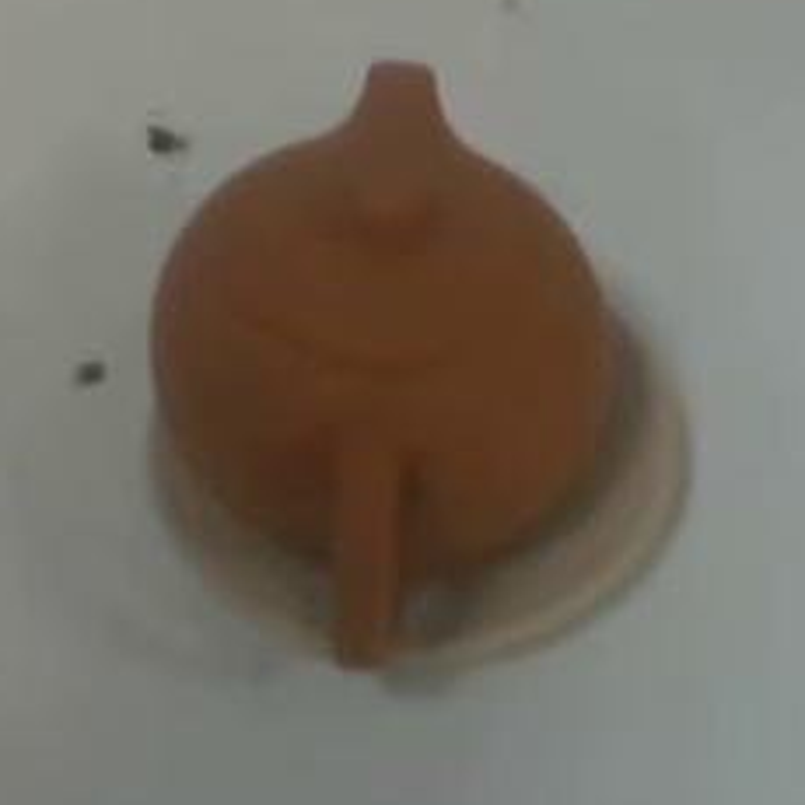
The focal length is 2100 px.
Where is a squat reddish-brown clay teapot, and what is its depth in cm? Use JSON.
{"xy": [383, 341], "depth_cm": 38.0}
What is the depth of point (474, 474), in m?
0.392
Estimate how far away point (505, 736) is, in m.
0.406
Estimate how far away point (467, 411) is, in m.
0.385
